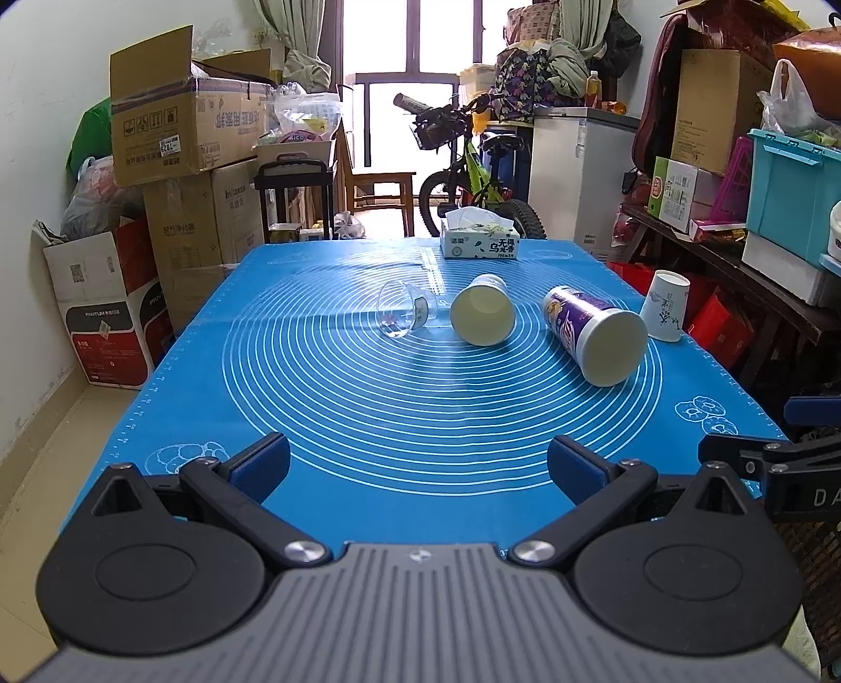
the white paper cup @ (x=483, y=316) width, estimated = 0.067 m
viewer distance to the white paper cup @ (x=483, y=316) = 0.412 m
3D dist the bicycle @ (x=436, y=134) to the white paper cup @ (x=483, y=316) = 1.395 m
